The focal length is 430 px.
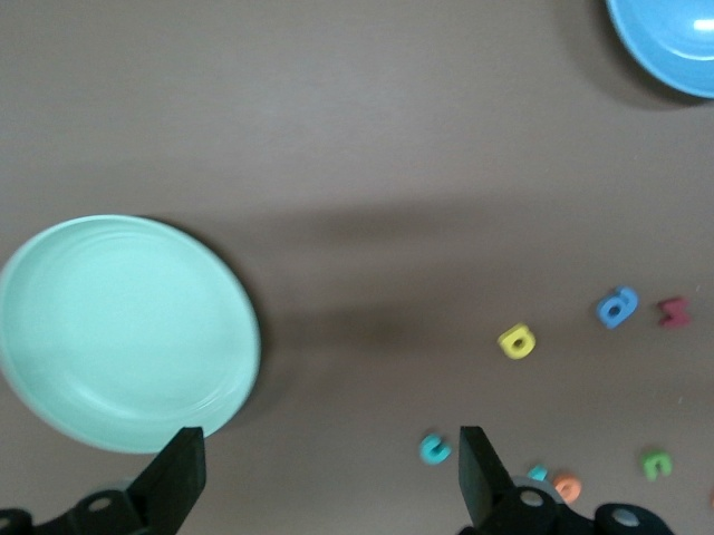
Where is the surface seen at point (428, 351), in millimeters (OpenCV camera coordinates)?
(58, 68, 370)

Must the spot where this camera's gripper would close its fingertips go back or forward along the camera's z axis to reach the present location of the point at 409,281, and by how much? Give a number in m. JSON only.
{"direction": "forward", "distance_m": 0.190}

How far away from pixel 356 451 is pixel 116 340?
0.743 feet

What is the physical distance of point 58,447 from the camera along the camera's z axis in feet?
1.242

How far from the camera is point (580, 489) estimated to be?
40.9 centimetres

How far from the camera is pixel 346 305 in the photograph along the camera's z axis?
357mm

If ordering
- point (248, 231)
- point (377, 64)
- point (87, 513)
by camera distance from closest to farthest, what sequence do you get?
point (87, 513)
point (377, 64)
point (248, 231)

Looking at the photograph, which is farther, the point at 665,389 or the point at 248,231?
the point at 665,389

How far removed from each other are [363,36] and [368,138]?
7.1 centimetres

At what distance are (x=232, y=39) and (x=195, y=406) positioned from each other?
288 mm

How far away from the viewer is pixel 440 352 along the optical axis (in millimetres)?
370

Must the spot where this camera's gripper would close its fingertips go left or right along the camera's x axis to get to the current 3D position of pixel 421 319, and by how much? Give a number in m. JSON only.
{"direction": "right", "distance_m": 0.061}

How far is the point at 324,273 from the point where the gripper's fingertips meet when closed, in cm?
19.6

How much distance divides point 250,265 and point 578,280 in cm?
27.0

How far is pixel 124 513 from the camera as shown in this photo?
0.327 feet

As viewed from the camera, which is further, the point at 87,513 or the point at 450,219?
the point at 450,219

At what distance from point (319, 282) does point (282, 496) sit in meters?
0.209

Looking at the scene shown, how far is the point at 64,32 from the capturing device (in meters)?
0.301

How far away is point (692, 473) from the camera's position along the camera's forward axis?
1.342ft

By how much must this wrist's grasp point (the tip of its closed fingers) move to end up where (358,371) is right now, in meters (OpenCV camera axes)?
(0.009, 0.023, 0.207)

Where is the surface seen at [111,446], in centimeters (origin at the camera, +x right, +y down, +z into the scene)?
(-20.4, 14.3, 35.1)

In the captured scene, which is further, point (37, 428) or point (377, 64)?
point (37, 428)

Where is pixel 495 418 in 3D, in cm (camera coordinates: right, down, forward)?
(12.2, 13.2, 38.7)

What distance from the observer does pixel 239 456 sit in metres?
0.387

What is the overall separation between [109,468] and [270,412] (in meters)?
0.157

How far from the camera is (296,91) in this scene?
0.316 meters

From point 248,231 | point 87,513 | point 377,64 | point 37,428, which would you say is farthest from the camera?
point 37,428
